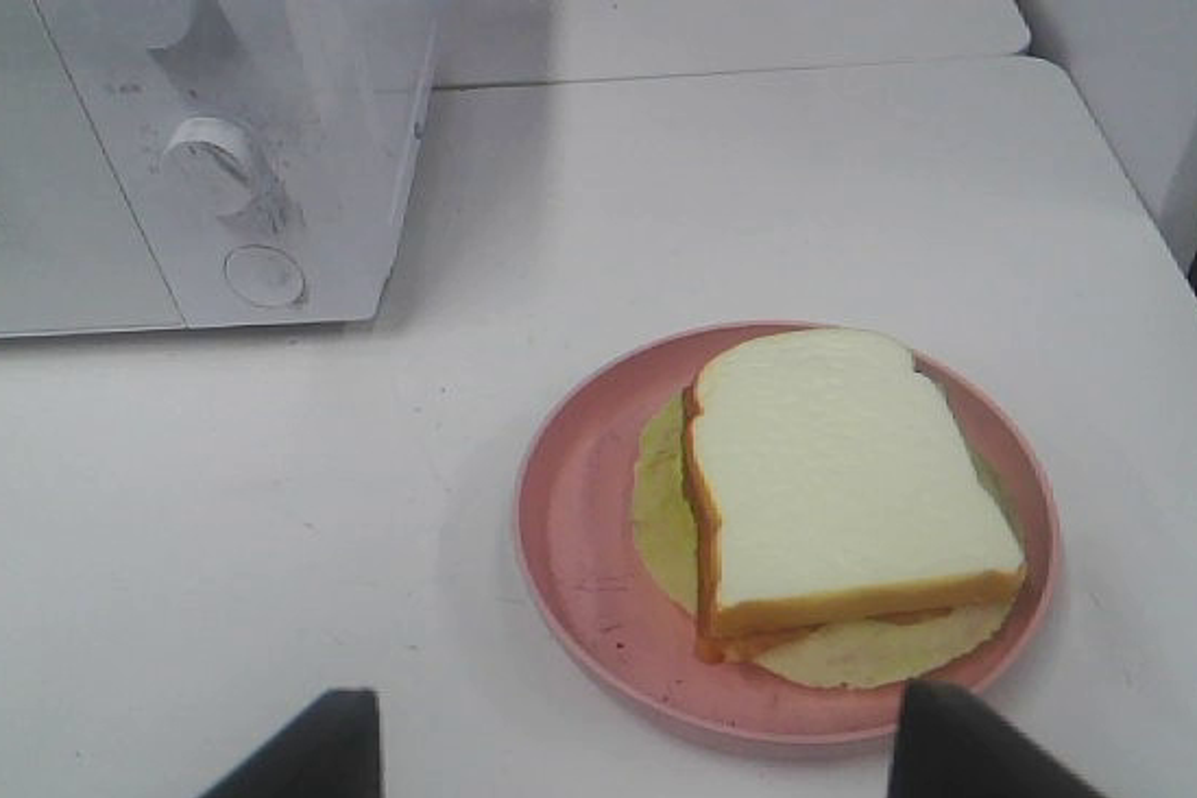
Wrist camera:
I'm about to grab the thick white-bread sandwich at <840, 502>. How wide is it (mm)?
107 millimeters
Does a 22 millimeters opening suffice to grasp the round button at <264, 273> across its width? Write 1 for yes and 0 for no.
0
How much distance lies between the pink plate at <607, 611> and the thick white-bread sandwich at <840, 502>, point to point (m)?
0.100 meters
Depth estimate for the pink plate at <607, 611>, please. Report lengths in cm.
42.3 centimeters
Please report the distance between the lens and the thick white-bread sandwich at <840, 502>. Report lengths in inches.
15.5 inches
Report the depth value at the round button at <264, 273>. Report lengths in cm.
50.7 centimeters
